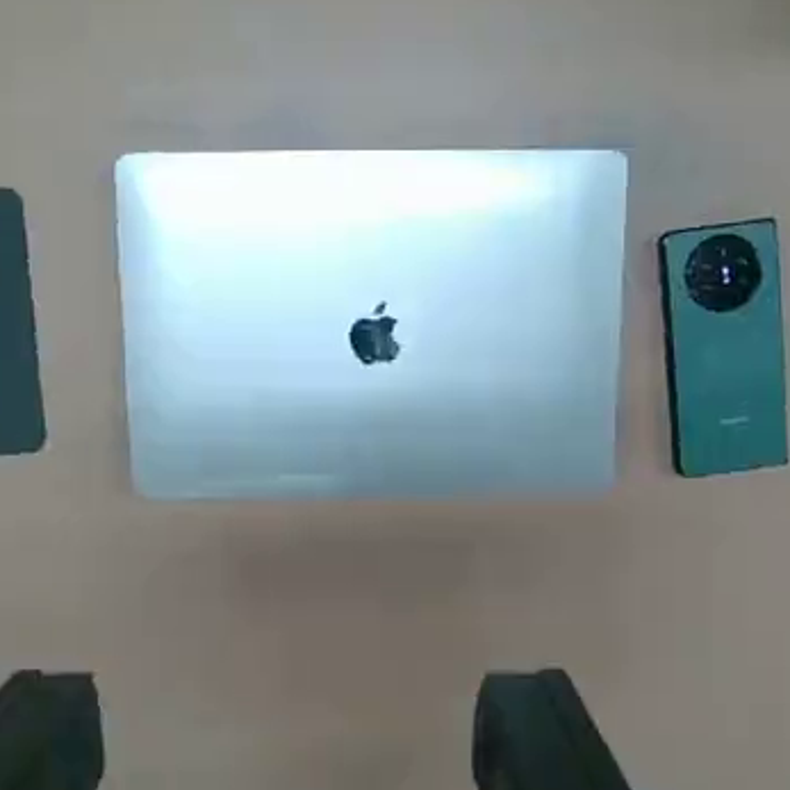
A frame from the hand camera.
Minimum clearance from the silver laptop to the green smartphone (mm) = 23
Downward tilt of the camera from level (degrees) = 80
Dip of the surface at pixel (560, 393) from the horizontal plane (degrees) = 1
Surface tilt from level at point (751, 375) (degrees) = 2
